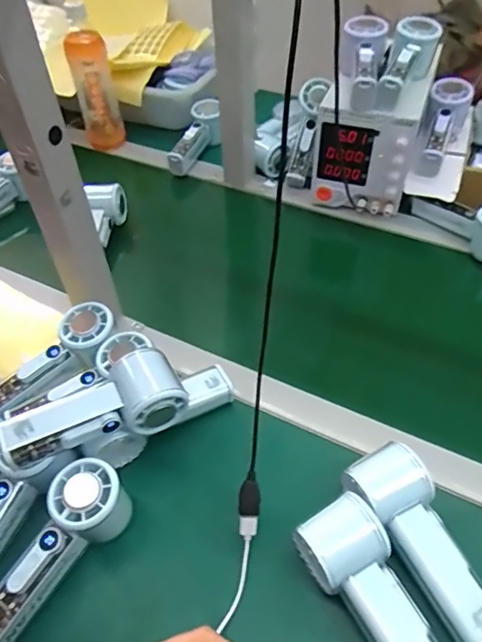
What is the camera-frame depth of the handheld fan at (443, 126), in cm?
69.7
